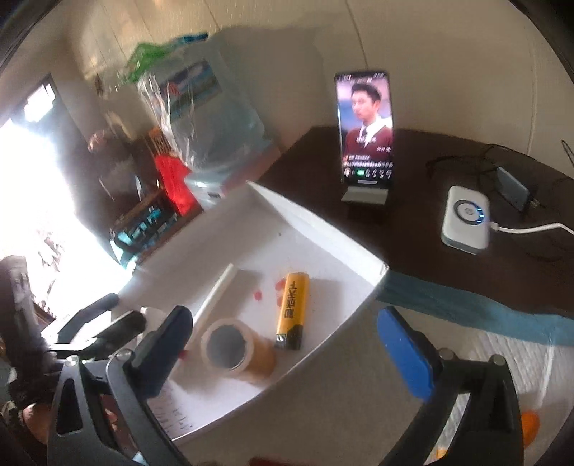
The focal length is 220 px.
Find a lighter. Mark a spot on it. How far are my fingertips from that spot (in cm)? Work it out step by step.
Where the fingertips would meet: pixel (287, 302), depth ≈ 12.9 cm
Lighter: pixel (292, 309), depth ≈ 19.9 cm
Ahead = object depth − fingertip depth = 19.9 − 12.9 = 7.0 cm
Right of the fingertips ≈ 0.6 cm
Down from the fingertips ≈ 2.6 cm
Total distance = √(ahead² + right² + down²) = √(7.0² + 0.6² + 2.6²) = 7.5 cm
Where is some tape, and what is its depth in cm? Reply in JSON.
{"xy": [236, 349], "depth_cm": 15.6}
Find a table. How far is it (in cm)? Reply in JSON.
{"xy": [423, 158], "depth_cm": 30.0}
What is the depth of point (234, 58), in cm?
48.5
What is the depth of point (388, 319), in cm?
9.3
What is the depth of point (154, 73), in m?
0.352
